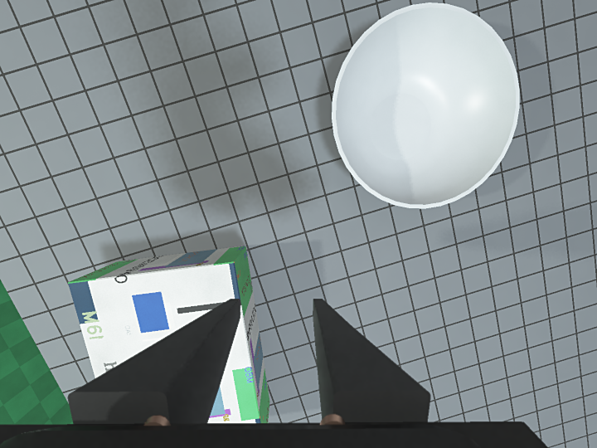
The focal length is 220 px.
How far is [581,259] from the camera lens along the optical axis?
0.239 metres

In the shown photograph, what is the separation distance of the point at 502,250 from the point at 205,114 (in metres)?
0.323

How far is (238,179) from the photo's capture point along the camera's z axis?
20.8 centimetres

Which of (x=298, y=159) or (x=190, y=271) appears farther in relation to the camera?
(x=298, y=159)

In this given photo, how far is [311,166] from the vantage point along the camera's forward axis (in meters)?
0.210

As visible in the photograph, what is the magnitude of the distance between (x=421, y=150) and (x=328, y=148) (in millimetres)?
87

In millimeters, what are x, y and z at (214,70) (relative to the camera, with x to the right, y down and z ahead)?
(-73, -133, 193)

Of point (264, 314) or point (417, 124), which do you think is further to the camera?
point (264, 314)

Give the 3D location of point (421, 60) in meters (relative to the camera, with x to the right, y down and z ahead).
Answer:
(0.103, -0.137, 0.187)

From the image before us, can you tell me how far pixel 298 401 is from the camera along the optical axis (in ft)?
0.810

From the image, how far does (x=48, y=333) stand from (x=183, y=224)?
176 millimetres

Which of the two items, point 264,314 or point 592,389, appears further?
point 592,389

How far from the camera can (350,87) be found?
0.590 feet

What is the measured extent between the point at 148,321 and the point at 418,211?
254 millimetres

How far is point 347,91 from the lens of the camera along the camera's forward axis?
17.9 centimetres

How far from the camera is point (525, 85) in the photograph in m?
0.209

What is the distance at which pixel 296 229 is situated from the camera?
218mm
